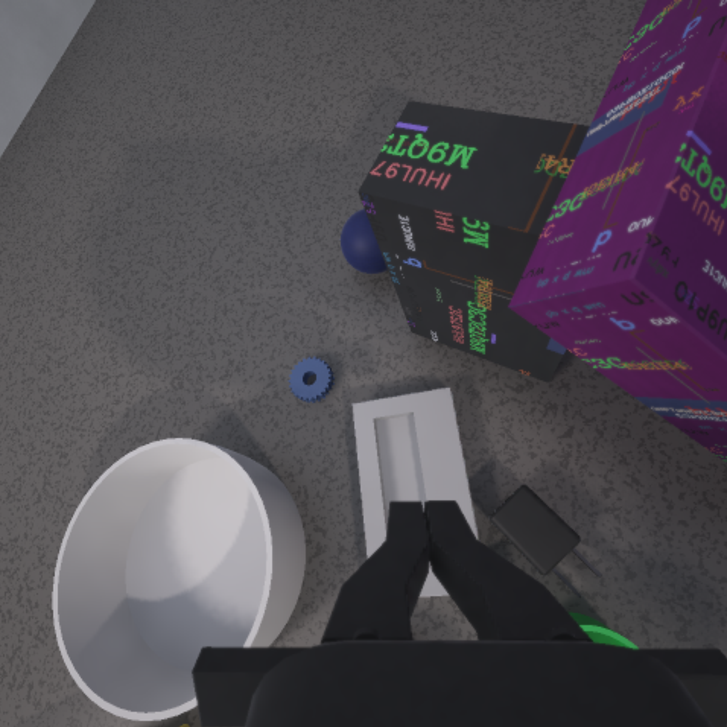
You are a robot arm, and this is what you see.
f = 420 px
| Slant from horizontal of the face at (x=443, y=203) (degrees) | 1 |
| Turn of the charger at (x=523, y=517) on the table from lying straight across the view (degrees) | 49 |
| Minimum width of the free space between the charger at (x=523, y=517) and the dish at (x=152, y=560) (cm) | 9.7 |
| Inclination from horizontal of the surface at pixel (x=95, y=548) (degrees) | 88 |
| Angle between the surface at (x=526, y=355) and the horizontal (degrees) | 90 |
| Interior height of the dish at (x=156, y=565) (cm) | 4.2 |
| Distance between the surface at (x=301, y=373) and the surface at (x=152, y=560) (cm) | 14.0 |
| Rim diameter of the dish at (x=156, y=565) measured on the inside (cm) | 11.6 |
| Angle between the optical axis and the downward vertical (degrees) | 24 |
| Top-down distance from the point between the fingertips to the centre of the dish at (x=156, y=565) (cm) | 13.6 |
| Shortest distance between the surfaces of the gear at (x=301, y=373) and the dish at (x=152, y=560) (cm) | 4.4 |
